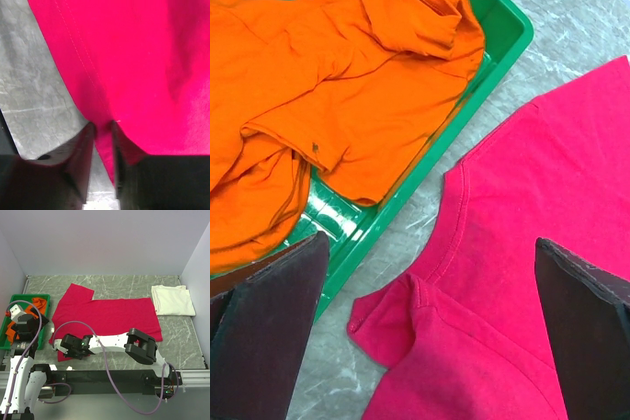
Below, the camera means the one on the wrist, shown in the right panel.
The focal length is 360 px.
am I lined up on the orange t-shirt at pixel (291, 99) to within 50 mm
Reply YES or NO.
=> NO
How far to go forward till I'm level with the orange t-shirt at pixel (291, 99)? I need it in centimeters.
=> 14.7 cm
